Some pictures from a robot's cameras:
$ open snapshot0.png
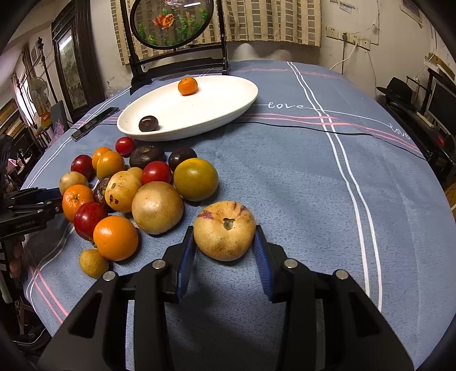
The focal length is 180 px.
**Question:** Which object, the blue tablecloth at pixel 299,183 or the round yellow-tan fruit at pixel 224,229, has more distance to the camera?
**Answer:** the blue tablecloth

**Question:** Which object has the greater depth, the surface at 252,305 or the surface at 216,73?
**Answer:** the surface at 216,73

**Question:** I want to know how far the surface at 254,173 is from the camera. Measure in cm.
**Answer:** 17.0 centimeters

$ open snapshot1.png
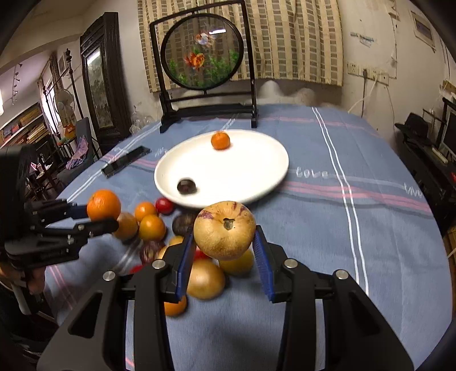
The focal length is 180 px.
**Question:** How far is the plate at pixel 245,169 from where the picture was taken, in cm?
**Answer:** 33.7 centimeters

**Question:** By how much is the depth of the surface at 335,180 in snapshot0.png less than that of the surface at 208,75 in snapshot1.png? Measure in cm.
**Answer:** 35.7 centimeters

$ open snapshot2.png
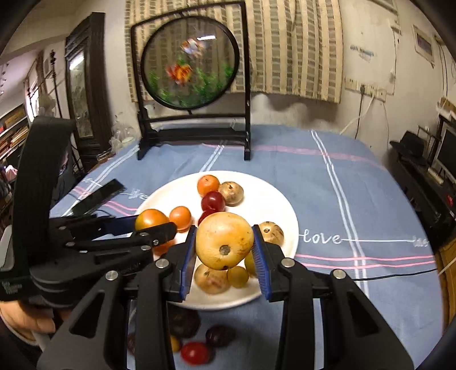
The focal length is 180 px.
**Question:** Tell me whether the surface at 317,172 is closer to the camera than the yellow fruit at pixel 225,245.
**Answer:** no

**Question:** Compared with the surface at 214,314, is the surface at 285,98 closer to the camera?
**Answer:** no

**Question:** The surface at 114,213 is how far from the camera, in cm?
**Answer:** 30.9 centimeters

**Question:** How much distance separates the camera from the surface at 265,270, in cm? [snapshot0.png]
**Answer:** 7.7 centimeters

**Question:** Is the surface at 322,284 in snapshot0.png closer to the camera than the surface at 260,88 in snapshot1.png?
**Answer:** yes

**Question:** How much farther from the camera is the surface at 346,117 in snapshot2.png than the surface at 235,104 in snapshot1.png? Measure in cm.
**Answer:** 30.0 centimeters

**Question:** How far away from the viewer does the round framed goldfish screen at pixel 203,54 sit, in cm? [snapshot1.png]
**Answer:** 46.3 centimeters

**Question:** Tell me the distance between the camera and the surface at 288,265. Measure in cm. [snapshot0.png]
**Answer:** 7.4 centimeters

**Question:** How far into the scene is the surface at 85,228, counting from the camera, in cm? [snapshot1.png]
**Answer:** 12.9 centimeters

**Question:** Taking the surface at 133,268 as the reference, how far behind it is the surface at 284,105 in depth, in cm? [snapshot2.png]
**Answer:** 88.3 centimeters

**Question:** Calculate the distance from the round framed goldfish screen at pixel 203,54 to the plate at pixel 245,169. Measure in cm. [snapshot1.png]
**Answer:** 44.1 centimeters

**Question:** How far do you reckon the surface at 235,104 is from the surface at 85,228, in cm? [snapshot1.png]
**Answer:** 56.5 centimeters

